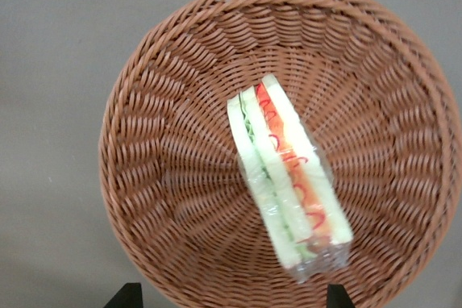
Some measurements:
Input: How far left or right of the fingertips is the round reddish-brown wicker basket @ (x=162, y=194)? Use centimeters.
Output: 8.2 centimeters to the left, approximately.
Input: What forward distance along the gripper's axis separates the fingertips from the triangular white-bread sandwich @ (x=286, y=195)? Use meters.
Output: 0.040 meters along the approach axis.
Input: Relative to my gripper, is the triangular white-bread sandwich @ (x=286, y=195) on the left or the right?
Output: My answer: right.
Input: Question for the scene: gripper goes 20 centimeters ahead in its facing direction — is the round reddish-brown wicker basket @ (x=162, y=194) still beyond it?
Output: No
